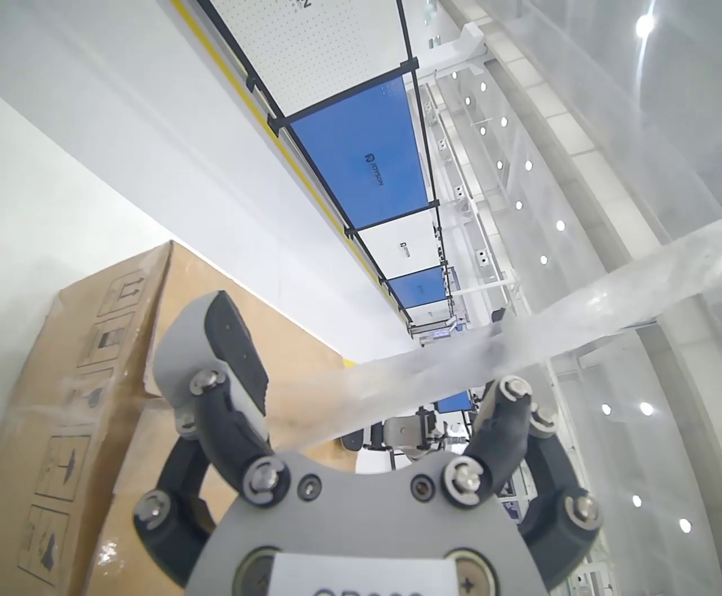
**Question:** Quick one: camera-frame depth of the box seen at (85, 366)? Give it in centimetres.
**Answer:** Looks like 16.6 cm.

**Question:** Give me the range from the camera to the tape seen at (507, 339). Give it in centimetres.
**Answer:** That's 10.6 cm.

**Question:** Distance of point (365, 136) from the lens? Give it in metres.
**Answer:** Looks like 2.126 m.

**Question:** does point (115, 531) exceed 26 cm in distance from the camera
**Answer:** Nope.

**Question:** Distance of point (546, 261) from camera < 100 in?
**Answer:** Nope.

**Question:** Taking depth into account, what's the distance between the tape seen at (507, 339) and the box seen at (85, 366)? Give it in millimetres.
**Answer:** Roughly 251 mm.

